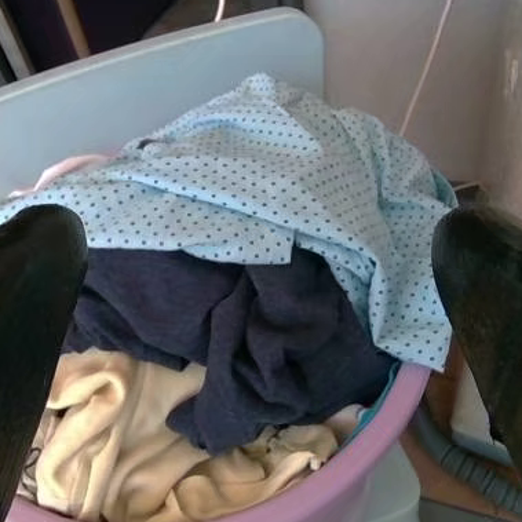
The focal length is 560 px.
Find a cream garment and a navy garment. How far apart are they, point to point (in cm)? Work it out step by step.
Cream garment: at (124, 449), depth ≈ 28.8 cm
Navy garment: at (248, 335), depth ≈ 27.5 cm
Difference in the image plane ≈ 9.0 cm
Depth difference = 28.8 − 27.5 = 1.3 cm
Total distance = √(difference in the image plane² + depth difference²) = √(9.0² + 1.3²) = 9.1 cm
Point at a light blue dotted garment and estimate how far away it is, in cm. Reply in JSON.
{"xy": [263, 182], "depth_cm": 29.6}
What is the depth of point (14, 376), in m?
0.071
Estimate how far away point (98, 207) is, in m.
0.297
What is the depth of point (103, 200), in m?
0.299
